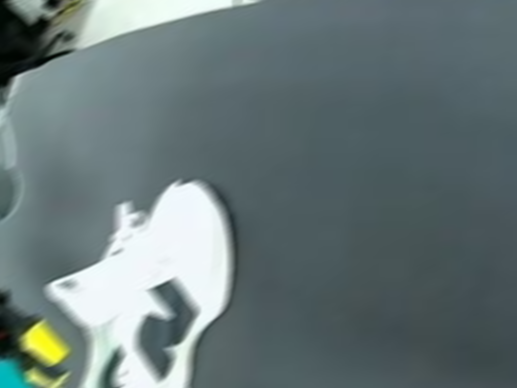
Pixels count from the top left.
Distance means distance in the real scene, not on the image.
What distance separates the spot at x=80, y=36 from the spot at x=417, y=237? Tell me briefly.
2.979 metres or so.
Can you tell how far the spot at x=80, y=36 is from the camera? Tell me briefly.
About 2.649 metres from the camera.
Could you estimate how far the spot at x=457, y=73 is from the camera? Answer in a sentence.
The spot at x=457, y=73 sits about 0.366 metres away.
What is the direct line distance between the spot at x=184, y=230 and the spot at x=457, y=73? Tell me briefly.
Around 0.333 metres, point to point.
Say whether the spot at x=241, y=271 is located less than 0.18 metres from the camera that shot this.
No.
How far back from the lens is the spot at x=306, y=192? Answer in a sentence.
That's 0.416 metres.
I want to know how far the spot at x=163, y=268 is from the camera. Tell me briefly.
Roughly 0.383 metres.
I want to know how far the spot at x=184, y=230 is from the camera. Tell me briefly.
Somewhere near 0.404 metres.
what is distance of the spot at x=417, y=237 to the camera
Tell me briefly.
0.344 metres or so.
